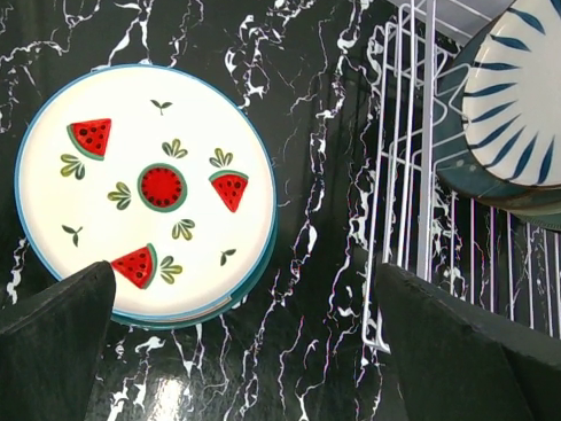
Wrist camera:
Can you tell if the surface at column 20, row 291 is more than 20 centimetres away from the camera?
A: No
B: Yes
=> B
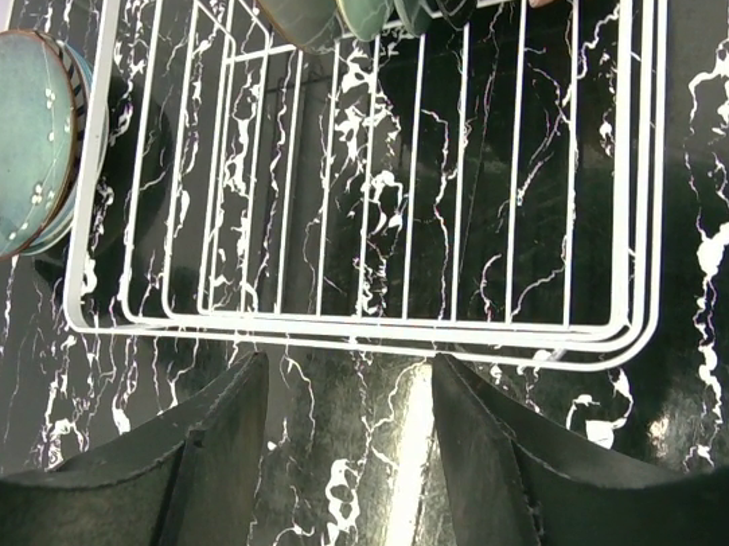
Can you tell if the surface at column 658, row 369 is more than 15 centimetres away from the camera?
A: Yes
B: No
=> A
